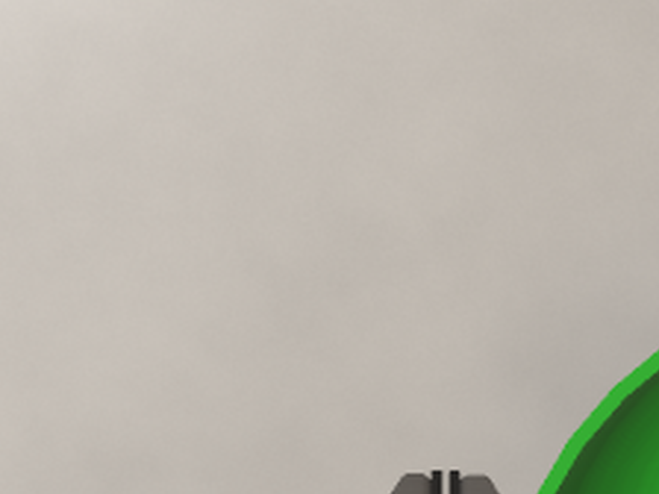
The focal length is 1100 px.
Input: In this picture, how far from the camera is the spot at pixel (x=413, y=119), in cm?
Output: 22 centimeters
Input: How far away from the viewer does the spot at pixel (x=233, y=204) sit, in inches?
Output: 9 inches
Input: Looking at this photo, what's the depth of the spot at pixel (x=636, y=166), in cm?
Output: 22 centimeters
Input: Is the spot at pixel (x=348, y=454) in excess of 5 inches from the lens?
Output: Yes
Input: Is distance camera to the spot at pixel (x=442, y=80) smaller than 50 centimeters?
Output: Yes
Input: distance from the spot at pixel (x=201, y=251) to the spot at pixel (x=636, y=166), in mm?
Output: 92 millimeters
